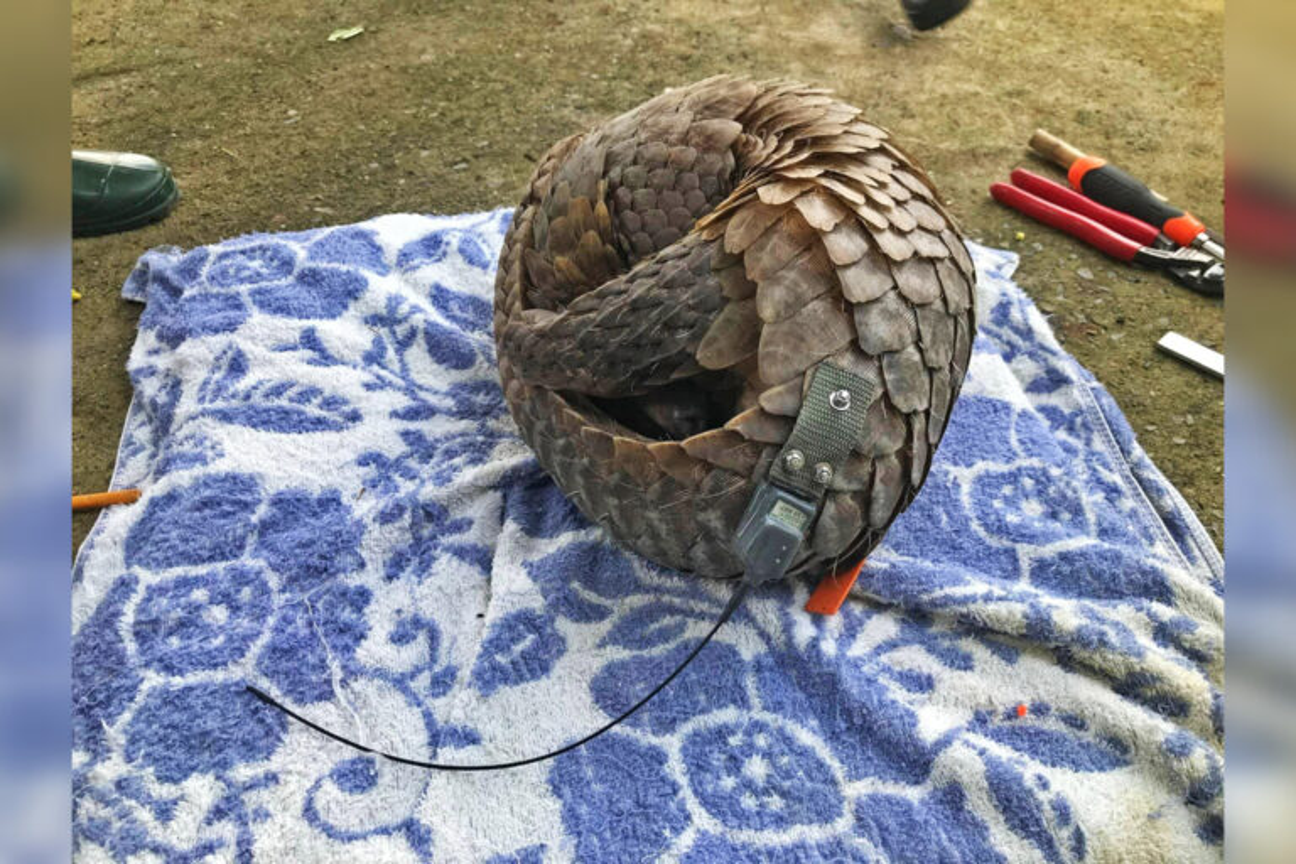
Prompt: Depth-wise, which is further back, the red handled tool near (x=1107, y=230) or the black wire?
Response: the red handled tool

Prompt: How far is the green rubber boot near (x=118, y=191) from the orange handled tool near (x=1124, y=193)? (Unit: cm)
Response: about 84.5 centimeters

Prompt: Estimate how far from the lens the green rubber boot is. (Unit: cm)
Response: about 108.9 centimeters

